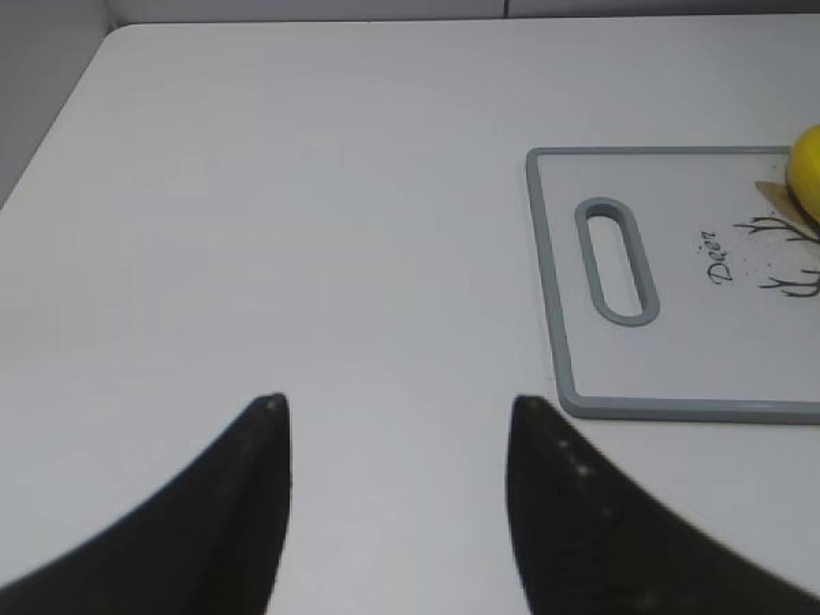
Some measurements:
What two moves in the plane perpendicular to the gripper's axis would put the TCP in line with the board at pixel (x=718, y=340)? Go 19.1 centimetres to the right and 10.8 centimetres down.
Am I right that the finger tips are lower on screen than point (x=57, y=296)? Yes.
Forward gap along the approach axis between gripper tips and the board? 25.8 centimetres more.
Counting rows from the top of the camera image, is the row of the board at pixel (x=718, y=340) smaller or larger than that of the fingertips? The row number is smaller for the board at pixel (x=718, y=340).
